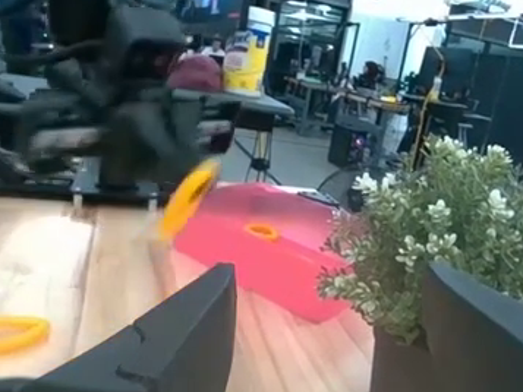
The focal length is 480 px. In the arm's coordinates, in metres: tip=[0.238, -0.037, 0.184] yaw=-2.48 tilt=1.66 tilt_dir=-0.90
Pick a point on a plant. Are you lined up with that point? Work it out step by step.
Plant: at (462, 253)
Spot straight below the gripper: below the picture
Error right in the picture ≈ 0.099 m
Error up in the picture ≈ 0.156 m
Picture right, in the arm's axes = (cos(yaw), sin(yaw)) = (cos(-2.48), sin(-2.48)) = (-0.789, -0.614)
Picture up, in the arm's axes = (-sin(yaw), cos(yaw)) = (0.614, -0.789)
Move = error right * picture right + error up * picture up = 0.099 * (-0.789, -0.614) + 0.156 * (0.614, -0.789) = (0.018, -0.184) m
New position = tip + move = (0.238, -0.037) + (0.018, -0.184) = (0.256, -0.221) m
Distance to move = sqrt(0.018^2 + (-0.184)^2) = 0.185 m
Lined up (within 0.02 m)? 0.185 >= 0.02, so no
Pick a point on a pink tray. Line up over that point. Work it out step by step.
Pink tray: at (262, 266)
Spot straight below the gripper: below the picture
Error right in the picture ≈ -0.008 m
Error up in the picture ≈ 0.385 m
Picture right, in the arm's axes = (cos(yaw), sin(yaw)) = (cos(-2.48), sin(-2.48)) = (-0.789, -0.614)
Picture up, in the arm's axes = (-sin(yaw), cos(yaw)) = (0.614, -0.789)
Move = error right * picture right + error up * picture up = -0.008 * (-0.789, -0.614) + 0.385 * (0.614, -0.789) = (0.243, -0.299) m
New position = tip + move = (0.238, -0.037) + (0.243, -0.299) = (0.481, -0.336) m
Distance to move = sqrt(0.243^2 + (-0.299)^2) = 0.385 m
Already lined up (within 0.02 m)? 0.385 >= 0.02, so no
